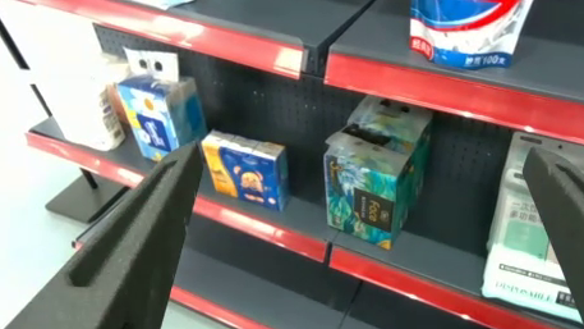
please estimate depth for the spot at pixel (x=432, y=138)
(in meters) 0.850
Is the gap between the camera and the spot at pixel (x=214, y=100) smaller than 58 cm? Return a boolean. False
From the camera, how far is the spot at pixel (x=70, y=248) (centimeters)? 142.2
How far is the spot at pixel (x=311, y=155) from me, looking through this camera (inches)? 37.6
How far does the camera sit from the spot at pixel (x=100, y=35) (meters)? 1.165
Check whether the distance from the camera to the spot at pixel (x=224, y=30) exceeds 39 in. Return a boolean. False
